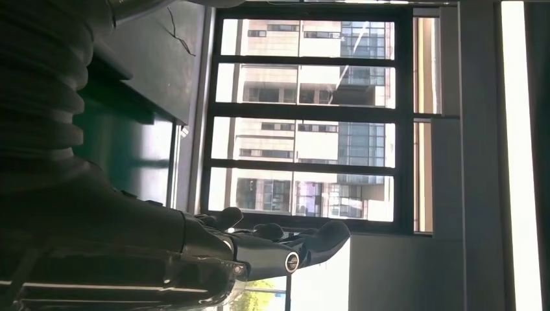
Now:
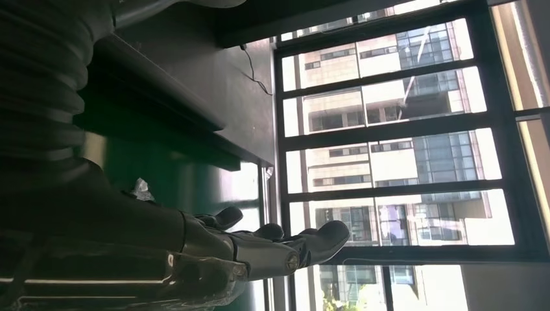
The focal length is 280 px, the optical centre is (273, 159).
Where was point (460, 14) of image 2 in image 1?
[392, 17]
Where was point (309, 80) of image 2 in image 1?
[251, 48]
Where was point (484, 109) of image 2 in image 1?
[394, 106]
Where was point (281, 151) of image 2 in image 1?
[209, 115]
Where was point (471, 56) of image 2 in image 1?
[392, 57]
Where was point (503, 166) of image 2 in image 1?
[397, 157]
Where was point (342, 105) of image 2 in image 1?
[280, 80]
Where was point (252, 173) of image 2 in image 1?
[165, 130]
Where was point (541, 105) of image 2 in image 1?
[435, 111]
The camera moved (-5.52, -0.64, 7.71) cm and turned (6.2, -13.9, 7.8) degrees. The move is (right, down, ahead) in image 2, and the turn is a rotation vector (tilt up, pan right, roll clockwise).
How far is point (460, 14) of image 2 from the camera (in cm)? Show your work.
Same point in image 1: (392, 17)
Lens distortion: small
Corrected for the turn = (392, 17) rotated by (-6.2, 13.9, -7.8) degrees = (452, 17)
Parallax in x = 452 - 460 = -8 px, too small to triangulate
Depth ~ 275.7 cm
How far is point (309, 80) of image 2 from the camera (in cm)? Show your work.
Same point in image 1: (251, 48)
Lens distortion: small
Corrected for the turn = (251, 48) rotated by (-6.2, 13.9, -7.8) degrees = (306, 81)
Parallax in x = 306 - 309 = -3 px, too small to triangulate
Depth ~ 334.3 cm
